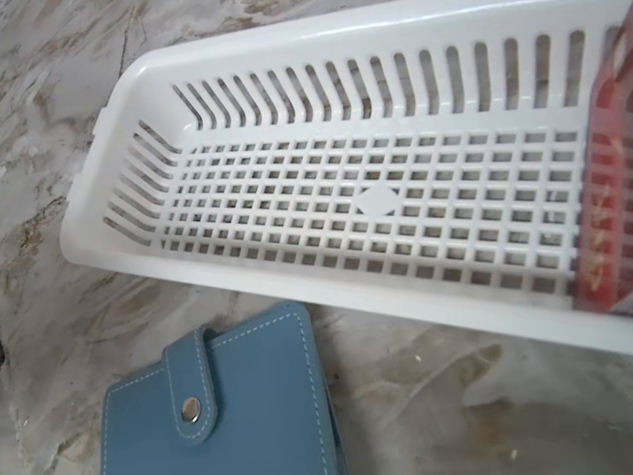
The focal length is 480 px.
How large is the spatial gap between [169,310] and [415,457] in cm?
12.9

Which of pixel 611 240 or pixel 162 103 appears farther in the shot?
pixel 162 103

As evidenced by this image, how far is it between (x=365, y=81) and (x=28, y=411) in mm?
227

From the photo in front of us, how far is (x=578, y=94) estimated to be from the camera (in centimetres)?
18.7

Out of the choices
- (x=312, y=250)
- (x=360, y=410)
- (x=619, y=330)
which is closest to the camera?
(x=619, y=330)

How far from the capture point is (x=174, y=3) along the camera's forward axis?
0.329m

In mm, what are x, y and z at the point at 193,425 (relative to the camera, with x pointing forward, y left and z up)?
(172, 47, -67)

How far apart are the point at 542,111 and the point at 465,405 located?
103mm

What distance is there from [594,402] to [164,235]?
0.193 m

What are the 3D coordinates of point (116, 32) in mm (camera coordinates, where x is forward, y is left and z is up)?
(346, 144, 134)

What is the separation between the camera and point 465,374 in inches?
6.40

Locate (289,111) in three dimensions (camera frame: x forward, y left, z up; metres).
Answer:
(0.241, 0.015, 0.055)

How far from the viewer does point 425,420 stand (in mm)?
160

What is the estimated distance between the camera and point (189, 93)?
9.76 inches

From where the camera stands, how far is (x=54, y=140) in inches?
12.85

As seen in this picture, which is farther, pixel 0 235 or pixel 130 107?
pixel 0 235

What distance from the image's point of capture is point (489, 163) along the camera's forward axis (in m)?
0.187

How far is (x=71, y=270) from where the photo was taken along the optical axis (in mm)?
266

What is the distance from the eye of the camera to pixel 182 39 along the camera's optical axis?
1.011 feet

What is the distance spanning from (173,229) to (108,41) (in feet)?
0.589

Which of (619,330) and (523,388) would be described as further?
(523,388)

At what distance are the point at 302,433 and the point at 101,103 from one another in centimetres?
25.7

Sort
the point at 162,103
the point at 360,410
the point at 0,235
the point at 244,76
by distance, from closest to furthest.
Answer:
1. the point at 360,410
2. the point at 244,76
3. the point at 162,103
4. the point at 0,235
